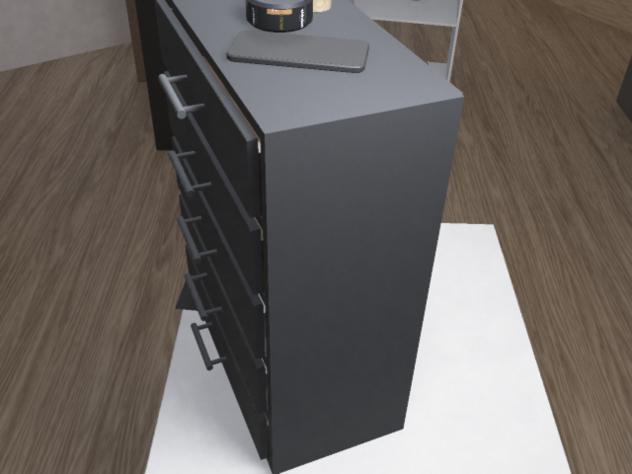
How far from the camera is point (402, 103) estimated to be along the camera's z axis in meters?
0.70

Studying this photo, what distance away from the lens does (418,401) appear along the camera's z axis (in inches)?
44.55

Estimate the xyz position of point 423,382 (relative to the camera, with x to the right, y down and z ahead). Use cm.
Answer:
(18.5, 25.2, 116.3)

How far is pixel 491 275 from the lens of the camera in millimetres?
1383

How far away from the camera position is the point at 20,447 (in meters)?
1.87

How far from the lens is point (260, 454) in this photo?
3.319ft

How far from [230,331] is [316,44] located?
44.5 centimetres

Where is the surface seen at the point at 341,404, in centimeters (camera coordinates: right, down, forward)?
(3.6, 24.2, 97.3)

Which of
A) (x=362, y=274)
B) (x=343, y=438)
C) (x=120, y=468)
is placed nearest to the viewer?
(x=362, y=274)

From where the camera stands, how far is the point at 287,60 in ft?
2.47

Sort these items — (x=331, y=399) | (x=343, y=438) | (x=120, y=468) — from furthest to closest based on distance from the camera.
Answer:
(x=120, y=468) > (x=343, y=438) > (x=331, y=399)

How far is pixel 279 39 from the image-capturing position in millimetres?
796

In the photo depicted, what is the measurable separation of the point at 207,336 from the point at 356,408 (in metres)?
0.36

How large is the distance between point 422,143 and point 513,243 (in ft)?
6.61

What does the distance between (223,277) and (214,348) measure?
29.3cm

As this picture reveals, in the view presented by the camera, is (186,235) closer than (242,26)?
No

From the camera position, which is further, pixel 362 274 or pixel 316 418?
pixel 316 418

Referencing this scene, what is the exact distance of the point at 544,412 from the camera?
44.15 inches

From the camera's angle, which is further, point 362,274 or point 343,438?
point 343,438

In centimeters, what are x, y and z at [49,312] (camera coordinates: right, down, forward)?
(-90.0, 25.5, 227.7)

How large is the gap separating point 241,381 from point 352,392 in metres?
0.17

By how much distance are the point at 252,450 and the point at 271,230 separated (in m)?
0.48

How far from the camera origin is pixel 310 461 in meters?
1.03
